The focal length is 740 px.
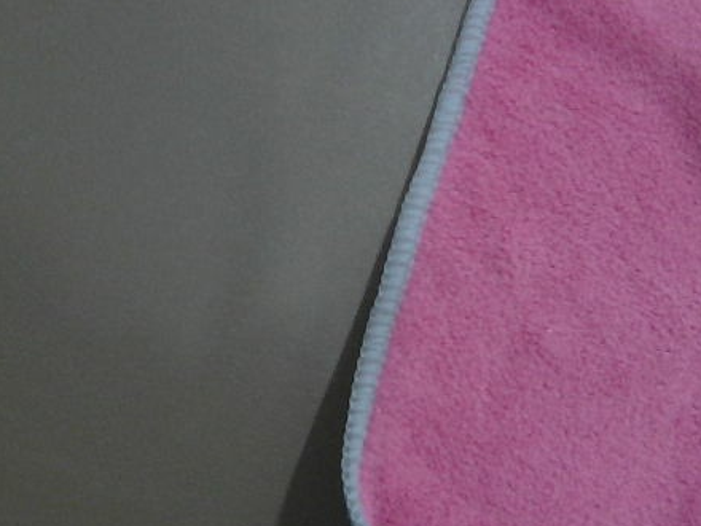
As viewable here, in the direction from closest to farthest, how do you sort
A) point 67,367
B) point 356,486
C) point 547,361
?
point 67,367 → point 356,486 → point 547,361

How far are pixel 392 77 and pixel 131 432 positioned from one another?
103 mm

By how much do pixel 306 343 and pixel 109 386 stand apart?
44mm

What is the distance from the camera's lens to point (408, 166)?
18.4 centimetres

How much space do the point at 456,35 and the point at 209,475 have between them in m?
0.12

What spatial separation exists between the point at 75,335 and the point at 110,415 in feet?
0.06

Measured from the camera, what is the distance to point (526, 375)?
0.628 ft

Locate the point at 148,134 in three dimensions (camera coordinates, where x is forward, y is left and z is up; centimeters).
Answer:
(16.0, 4.4, 2.8)

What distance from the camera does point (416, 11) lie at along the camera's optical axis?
0.615 feet

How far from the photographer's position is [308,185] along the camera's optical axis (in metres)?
0.17

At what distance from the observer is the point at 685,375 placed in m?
0.21

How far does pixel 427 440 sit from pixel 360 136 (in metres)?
0.08

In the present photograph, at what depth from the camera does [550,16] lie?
0.657 feet

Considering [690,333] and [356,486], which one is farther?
[690,333]

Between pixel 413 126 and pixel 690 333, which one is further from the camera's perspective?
pixel 690 333

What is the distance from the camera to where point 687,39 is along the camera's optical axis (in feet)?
0.70

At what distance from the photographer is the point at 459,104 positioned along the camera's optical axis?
0.623 ft

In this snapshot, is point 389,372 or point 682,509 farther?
point 682,509

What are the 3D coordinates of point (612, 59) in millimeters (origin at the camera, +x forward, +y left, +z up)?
(207, -73, 57)

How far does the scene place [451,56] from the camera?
0.19m

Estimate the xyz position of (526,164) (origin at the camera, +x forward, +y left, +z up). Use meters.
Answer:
(0.195, -0.046, 0.026)

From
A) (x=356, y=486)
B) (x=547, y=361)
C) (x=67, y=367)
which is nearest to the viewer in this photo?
(x=67, y=367)

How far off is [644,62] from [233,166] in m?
0.12
